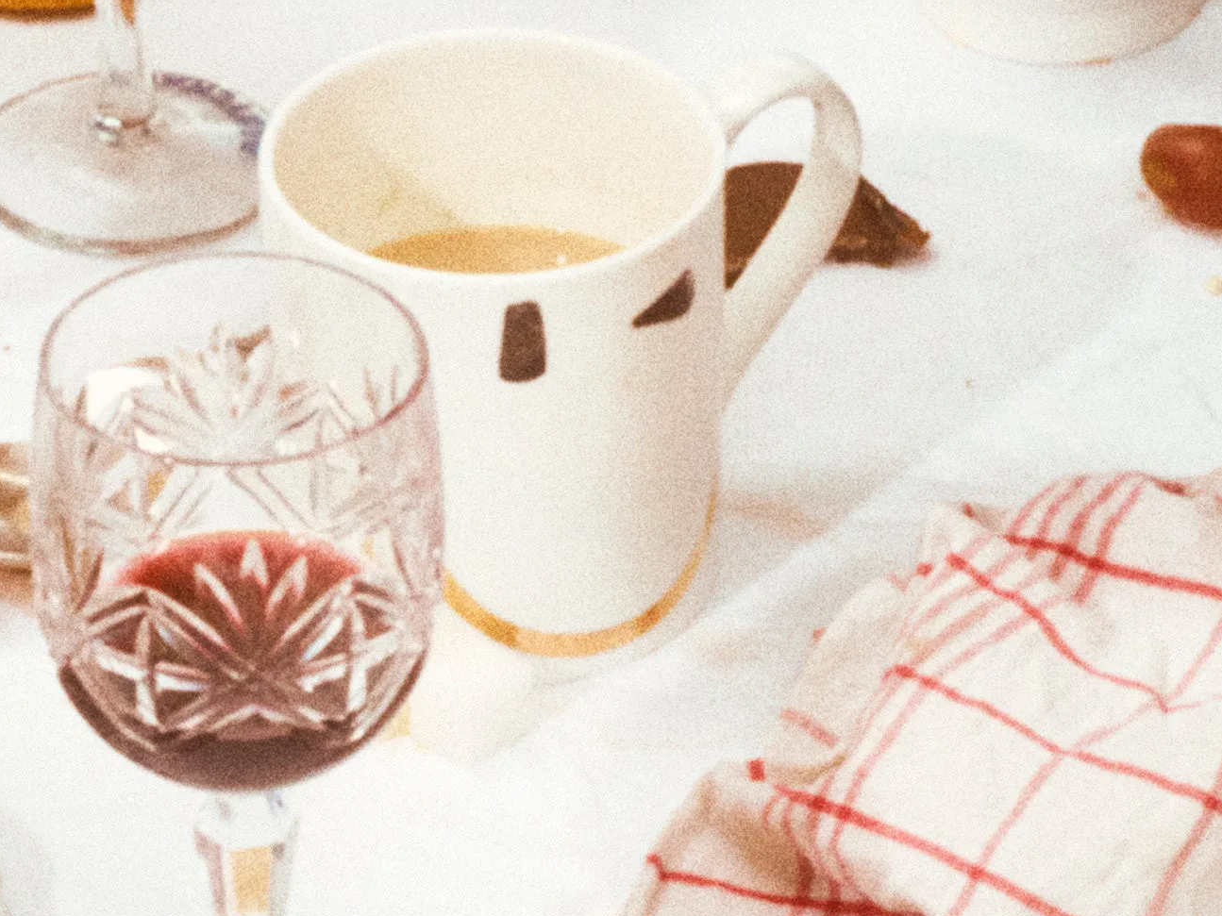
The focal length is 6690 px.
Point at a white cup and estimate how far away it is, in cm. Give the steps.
Location: (565, 337)
Edges: (505, 35), (633, 639)
Span in pixels = sqrt((633 - 505)^2 + (639 - 35)^2) = 617 px
Physical span: about 11.5 cm
Depth = focal length * physical span / span in pixels = 6690 * 11.5 / 617 = 124.7 cm
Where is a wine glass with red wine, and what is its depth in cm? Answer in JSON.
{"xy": [237, 695], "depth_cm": 110.1}
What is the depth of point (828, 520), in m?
1.288
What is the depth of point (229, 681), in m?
1.102
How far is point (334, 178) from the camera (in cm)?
126.2
